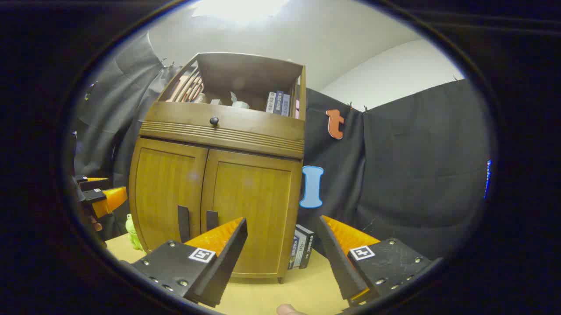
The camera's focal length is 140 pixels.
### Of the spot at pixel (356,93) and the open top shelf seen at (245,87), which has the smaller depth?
the open top shelf seen at (245,87)

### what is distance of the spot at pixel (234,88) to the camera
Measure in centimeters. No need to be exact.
~84cm

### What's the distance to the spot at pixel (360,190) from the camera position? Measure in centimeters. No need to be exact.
~88cm

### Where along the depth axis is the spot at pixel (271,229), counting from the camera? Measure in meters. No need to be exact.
~0.37m

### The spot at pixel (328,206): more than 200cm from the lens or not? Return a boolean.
false

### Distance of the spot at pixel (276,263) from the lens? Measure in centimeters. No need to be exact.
~35cm

